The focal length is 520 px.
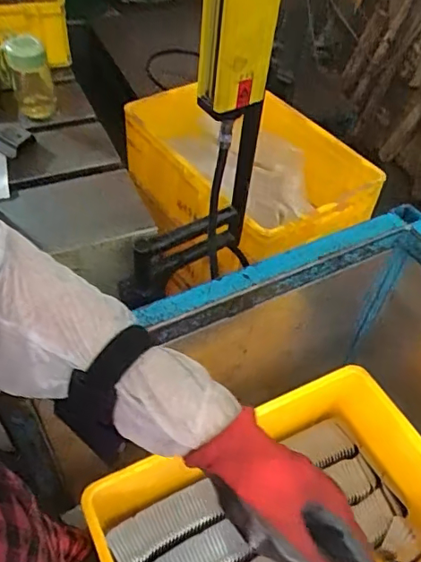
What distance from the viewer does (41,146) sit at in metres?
0.94

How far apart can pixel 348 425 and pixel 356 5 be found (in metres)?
1.54

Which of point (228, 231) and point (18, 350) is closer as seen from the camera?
point (18, 350)

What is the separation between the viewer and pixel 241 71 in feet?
1.97

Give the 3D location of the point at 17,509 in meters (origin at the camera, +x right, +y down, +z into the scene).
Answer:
(-0.155, 0.183, 0.407)

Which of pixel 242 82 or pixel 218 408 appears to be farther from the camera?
pixel 242 82

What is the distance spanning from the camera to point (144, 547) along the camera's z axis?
775 mm

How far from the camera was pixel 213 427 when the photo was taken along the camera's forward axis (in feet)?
1.03

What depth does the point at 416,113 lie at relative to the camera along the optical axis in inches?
103.10

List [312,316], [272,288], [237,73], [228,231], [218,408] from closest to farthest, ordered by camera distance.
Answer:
[218,408]
[237,73]
[272,288]
[312,316]
[228,231]

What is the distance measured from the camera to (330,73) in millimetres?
2684

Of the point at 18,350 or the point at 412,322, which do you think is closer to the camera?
the point at 18,350

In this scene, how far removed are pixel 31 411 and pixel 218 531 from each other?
0.36m

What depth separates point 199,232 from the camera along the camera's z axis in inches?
34.84

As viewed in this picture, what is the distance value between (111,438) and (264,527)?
0.14 m

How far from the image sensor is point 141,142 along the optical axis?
3.903 ft

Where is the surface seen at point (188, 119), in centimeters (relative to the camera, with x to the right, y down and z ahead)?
(-5.3, -39.0, 129.5)

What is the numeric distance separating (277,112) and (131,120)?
0.34 metres

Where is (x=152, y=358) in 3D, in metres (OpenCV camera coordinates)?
(-0.038, 0.050, 0.336)

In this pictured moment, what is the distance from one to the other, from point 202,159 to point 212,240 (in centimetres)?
34.5

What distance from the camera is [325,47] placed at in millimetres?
2599

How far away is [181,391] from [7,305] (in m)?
0.12

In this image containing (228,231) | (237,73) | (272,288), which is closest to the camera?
(237,73)
